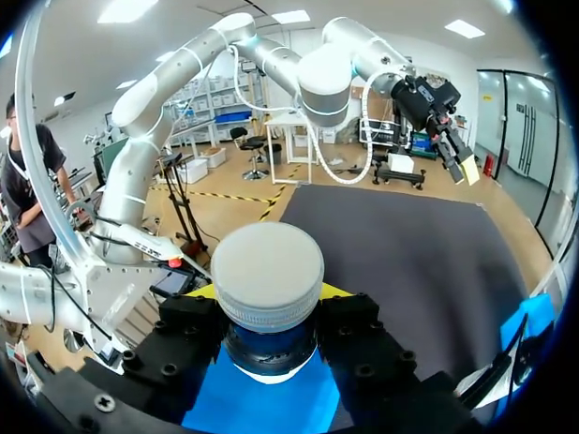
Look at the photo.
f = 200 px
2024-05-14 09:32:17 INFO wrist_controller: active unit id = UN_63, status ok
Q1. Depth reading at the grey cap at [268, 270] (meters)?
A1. 0.07m.

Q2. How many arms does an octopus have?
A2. Eight arms

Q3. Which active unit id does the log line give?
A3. UN_63

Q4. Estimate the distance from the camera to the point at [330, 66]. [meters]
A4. 0.26m.

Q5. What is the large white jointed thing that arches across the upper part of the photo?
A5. A robot arm

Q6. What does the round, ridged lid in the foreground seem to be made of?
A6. It seems to be made of plastic.

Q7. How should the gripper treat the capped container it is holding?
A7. Hold it upright with a steady, gentle grip so that it doesn't slip or get crushed.

